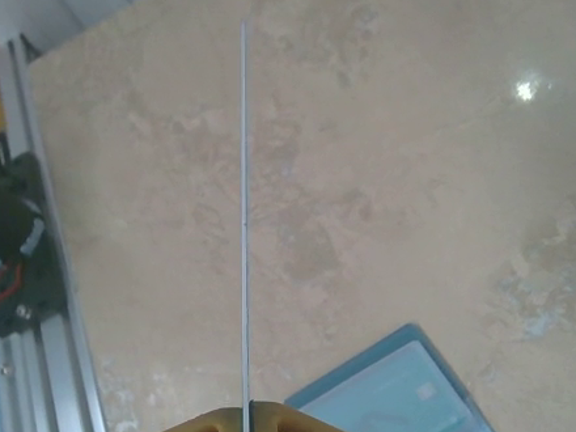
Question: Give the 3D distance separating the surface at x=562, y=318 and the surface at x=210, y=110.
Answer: about 0.344 m

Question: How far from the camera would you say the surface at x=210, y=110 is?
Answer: about 0.503 m

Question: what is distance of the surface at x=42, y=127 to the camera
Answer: about 0.561 m

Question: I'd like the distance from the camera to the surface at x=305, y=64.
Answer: about 0.500 m

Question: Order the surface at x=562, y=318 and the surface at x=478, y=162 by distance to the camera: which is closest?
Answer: the surface at x=562, y=318

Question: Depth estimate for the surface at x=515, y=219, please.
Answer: about 0.376 m

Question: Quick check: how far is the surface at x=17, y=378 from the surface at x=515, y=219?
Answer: about 0.414 m

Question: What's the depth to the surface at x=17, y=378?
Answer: about 0.413 m

